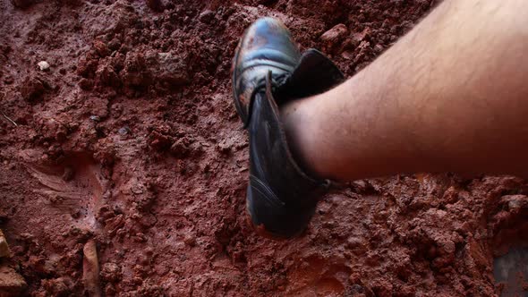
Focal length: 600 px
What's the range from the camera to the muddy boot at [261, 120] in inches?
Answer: Around 30.5 inches
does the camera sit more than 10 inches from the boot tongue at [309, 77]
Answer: Yes
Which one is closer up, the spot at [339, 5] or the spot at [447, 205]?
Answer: The spot at [447, 205]
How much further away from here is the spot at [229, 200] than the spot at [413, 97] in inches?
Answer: Around 12.6 inches
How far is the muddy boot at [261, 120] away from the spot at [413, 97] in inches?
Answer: Around 9.3 inches
